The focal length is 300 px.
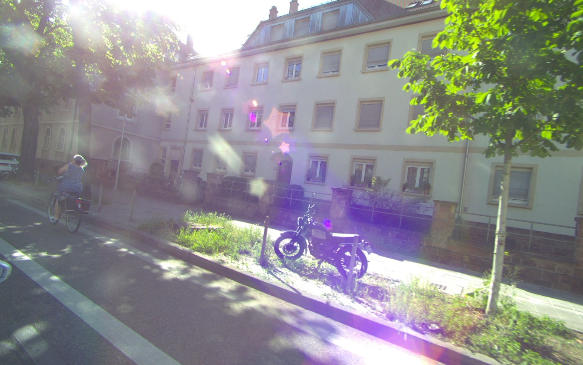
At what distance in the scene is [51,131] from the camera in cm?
2419

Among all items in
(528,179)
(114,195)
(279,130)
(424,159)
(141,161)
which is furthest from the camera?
(141,161)

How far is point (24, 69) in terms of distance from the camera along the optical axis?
1243 cm

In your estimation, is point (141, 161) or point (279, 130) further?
point (141, 161)

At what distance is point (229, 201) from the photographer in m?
12.4

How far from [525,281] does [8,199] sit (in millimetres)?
16010

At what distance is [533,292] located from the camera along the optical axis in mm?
6182

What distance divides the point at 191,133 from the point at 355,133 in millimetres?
13903

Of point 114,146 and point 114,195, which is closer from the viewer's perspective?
point 114,195

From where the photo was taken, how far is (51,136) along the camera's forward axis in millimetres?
24181

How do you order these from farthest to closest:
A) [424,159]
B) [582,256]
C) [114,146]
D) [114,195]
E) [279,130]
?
[114,146]
[279,130]
[114,195]
[424,159]
[582,256]

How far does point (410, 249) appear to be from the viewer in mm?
8363

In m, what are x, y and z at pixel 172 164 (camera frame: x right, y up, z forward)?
(-10.01, 2.14, 24.99)

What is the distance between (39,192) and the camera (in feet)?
41.5

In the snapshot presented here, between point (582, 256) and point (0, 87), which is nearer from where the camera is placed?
point (582, 256)

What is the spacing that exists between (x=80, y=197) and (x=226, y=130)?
15243 mm

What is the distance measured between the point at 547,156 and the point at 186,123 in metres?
24.0

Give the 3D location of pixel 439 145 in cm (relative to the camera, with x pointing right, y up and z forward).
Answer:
(671, 196, 1368)

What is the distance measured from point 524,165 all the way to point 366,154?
21.6 feet

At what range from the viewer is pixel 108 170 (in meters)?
22.3

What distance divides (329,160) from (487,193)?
25.1 feet

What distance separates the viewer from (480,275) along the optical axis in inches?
282

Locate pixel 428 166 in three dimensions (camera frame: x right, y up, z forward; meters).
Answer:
(6.36, 1.10, 14.06)
